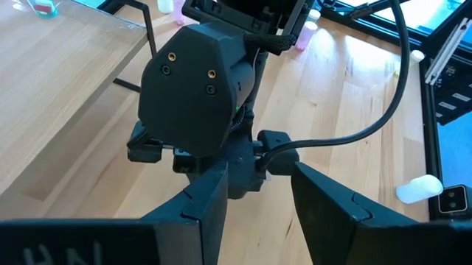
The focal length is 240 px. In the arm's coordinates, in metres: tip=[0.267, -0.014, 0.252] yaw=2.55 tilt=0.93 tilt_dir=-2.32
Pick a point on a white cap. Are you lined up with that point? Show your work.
White cap: pixel (423, 188)
Going straight down, the gripper lands at: (207, 249)
Gap right in the image ≈ 0.327 m
Gap up in the image ≈ 0.085 m
Image right, in the arm's axes = (cos(yaw), sin(yaw)) = (cos(2.55), sin(2.55)) = (-0.830, 0.558)
Image up, in the arm's axes = (-sin(yaw), cos(yaw)) = (-0.558, -0.830)
Move = gap right × image right + gap up × image up = 0.327 × (-0.830, 0.558) + 0.085 × (-0.558, -0.830) = (-0.319, 0.112) m
New position = tip + move = (0.267, -0.014) + (-0.319, 0.112) = (-0.052, 0.098) m
Length of the move = √((-0.319)² + 0.112²) = 0.338 m
Lined up (within 0.02 m)? 0.338 ≥ 0.02, so no
